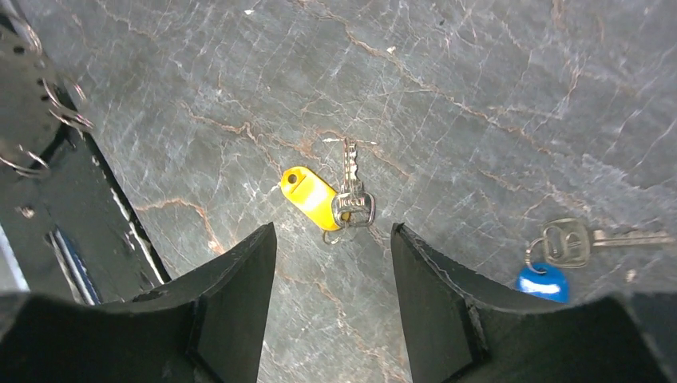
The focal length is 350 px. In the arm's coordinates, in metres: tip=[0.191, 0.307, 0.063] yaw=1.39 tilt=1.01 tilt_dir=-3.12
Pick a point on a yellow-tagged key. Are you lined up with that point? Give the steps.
Yellow-tagged key: at (306, 191)
Going straight down, the gripper lands at: (363, 229)
Offset right in the picture ≈ -0.035 m
Offset up in the picture ≈ 0.023 m
Picture right, in the arm's axes = (cos(yaw), sin(yaw)) = (cos(1.39), sin(1.39)) = (0.180, 0.984)
Picture up, in the arm's axes = (-sin(yaw), cos(yaw)) = (-0.984, 0.180)
Move = offset right × picture right + offset up × picture up = -0.035 × (0.180, 0.984) + 0.023 × (-0.984, 0.180) = (-0.029, -0.030) m
Goal = tip + move = (0.191, 0.307) + (-0.029, -0.030) = (0.162, 0.277) m
Length of the move = √((-0.029)² + (-0.030)²) = 0.042 m
Lined up (within 0.02 m)? 0.042 ≥ 0.02, so no
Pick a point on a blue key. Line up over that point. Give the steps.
Blue key: at (546, 285)
Going straight down, the gripper lands at: (363, 229)
Offset right in the picture ≈ 0.092 m
Offset up in the picture ≈ -0.027 m
Picture right, in the arm's axes = (cos(yaw), sin(yaw)) = (cos(1.39), sin(1.39)) = (0.180, 0.984)
Picture up, in the arm's axes = (-sin(yaw), cos(yaw)) = (-0.984, 0.180)
Move = offset right × picture right + offset up × picture up = 0.092 × (0.180, 0.984) + (-0.027) × (-0.984, 0.180) = (0.043, 0.086) m
Goal = tip + move = (0.191, 0.307) + (0.043, 0.086) = (0.234, 0.393) m
Length of the move = √(0.043² + 0.086²) = 0.096 m
Lined up to begin with (within 0.02 m)? 0.096 ≥ 0.02, so no
